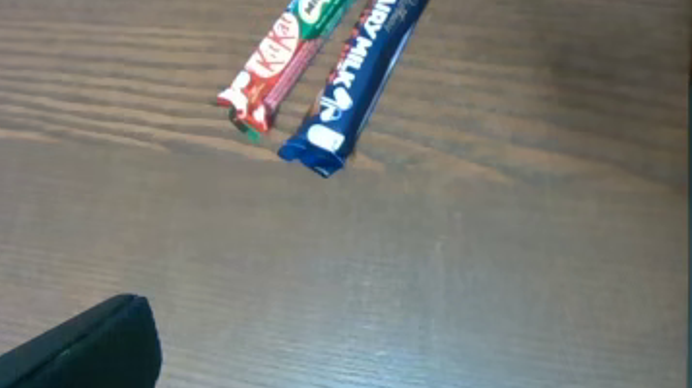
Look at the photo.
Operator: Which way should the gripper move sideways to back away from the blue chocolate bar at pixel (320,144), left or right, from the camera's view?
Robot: Right.
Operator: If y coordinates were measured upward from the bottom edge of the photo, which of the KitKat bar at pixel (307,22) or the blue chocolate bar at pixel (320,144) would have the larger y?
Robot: The KitKat bar.
